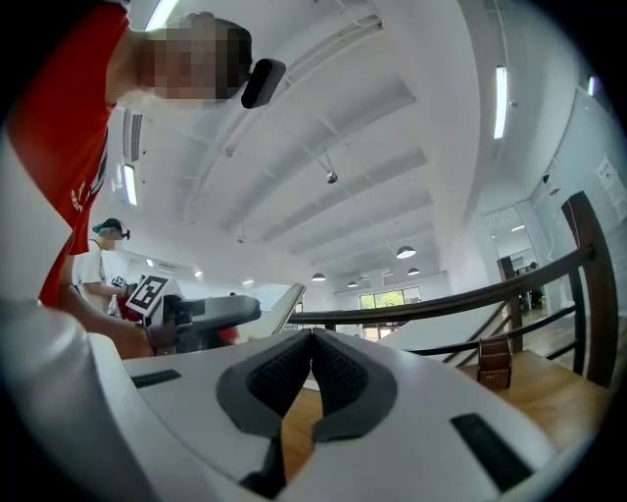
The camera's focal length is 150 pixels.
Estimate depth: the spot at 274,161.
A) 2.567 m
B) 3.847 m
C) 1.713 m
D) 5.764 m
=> A
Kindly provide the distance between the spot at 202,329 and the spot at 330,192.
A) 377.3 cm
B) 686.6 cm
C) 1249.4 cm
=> A
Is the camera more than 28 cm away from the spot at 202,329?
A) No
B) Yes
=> A
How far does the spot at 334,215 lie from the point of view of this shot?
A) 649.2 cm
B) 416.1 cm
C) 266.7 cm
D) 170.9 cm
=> B
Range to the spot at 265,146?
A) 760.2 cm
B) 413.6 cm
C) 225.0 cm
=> C
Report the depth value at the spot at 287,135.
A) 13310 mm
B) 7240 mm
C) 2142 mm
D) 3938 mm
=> C
